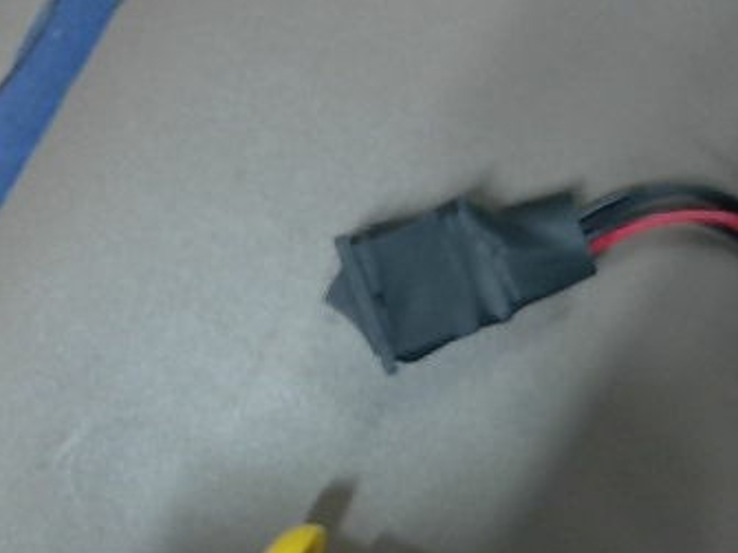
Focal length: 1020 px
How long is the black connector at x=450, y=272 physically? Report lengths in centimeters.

I'd say 3.7 centimeters.

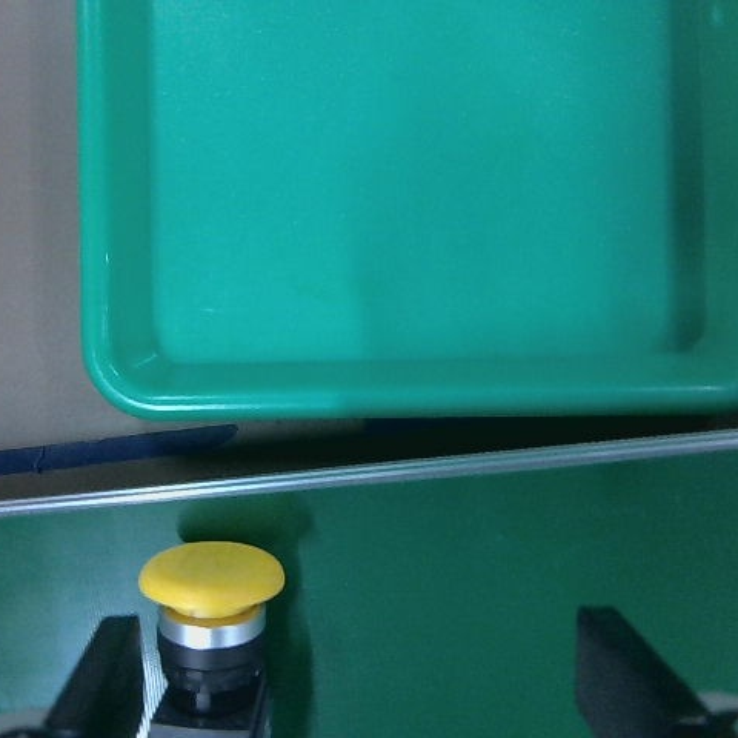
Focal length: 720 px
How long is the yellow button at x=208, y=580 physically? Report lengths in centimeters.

I'd say 4.2 centimeters.

